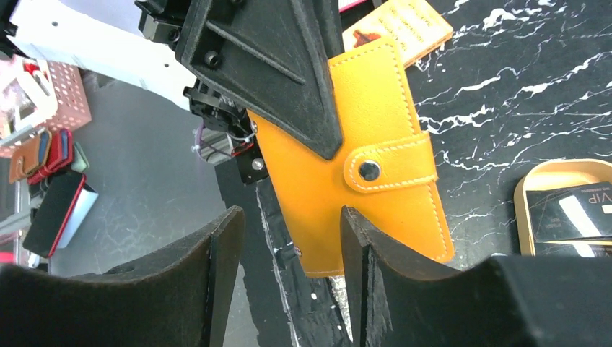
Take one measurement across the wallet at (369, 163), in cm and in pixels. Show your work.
Physical span ~ 8.1 cm
Edge pixels: (277, 195), (431, 143)
Span in the image = sqrt((431 - 277)**2 + (195 - 143)**2) = 163 px
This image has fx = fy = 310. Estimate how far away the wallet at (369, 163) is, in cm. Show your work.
Depth = focal length * physical span / span in the image = 310 * 8.1 / 163 = 15.4 cm
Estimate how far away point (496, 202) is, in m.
0.389
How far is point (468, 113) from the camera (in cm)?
42.7
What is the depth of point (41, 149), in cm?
58.1
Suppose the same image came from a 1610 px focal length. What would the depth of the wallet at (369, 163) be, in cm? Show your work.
Depth = focal length * physical span / span in the image = 1610 * 8.1 / 163 = 80.0 cm
